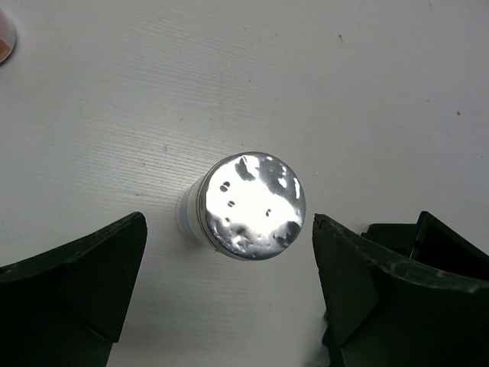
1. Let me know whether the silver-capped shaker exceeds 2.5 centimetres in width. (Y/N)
Y
